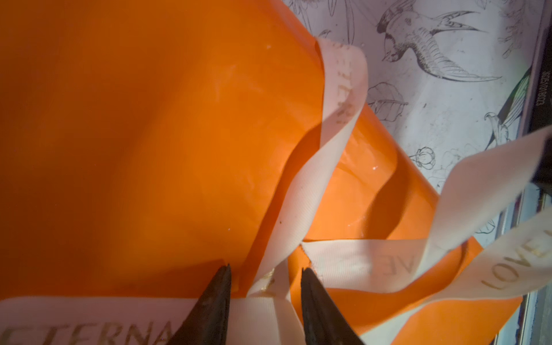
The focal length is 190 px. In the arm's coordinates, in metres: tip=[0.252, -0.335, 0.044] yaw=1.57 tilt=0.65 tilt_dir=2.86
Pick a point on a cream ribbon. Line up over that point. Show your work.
Cream ribbon: at (298, 194)
Spot straight below the gripper: (262, 279)
Error right in the image ≈ 0.015 m
Error up in the image ≈ 0.038 m
Image right, in the arm's axes = (cos(yaw), sin(yaw)) = (cos(1.57), sin(1.57)) = (0.001, 1.000)
Image up, in the arm's axes = (-sin(yaw), cos(yaw)) = (-1.000, 0.001)
Move = error right · image right + error up · image up = 0.015 · (0.001, 1.000) + 0.038 · (-1.000, 0.001) = (-0.038, 0.015) m
New position = tip + move = (0.252, -0.335) + (-0.038, 0.015) = (0.214, -0.320) m
Distance to move = √((-0.038)² + 0.015²) = 0.041 m
Lined up before moving (within 0.02 m)? 0.041 ≥ 0.02, so no
